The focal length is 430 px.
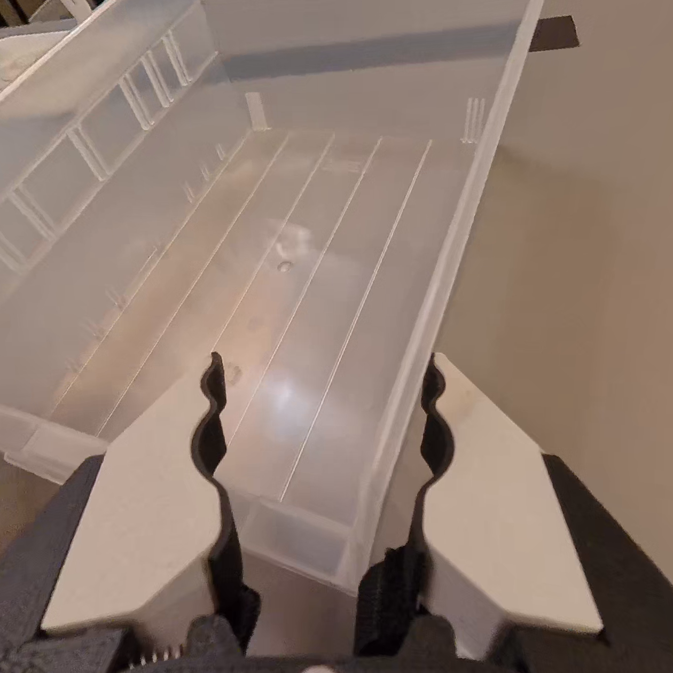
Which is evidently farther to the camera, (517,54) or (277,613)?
(517,54)

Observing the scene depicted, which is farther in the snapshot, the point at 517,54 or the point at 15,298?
the point at 15,298

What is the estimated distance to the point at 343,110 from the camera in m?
0.315

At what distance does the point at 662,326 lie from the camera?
7.99 inches

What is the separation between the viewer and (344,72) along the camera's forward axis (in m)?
0.297

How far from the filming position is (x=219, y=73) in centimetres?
31.4

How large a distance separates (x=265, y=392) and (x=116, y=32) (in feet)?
0.675

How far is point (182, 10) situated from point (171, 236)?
0.420ft

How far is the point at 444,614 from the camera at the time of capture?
66mm

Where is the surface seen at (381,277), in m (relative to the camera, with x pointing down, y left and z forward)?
(-0.029, -0.024, 0.242)

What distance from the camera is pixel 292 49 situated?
0.297 meters

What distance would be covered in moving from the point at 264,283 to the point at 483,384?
0.432ft

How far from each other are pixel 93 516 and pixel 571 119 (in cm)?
34.3

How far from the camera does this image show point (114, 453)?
86 millimetres

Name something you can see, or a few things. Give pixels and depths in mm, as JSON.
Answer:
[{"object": "dark strip", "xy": [555, 33], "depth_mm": 366}]

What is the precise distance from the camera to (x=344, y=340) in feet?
0.724

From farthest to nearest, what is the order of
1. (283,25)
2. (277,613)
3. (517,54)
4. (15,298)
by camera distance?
(283,25) → (15,298) → (517,54) → (277,613)

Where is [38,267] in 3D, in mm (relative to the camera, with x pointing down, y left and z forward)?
(-31, 147, 214)
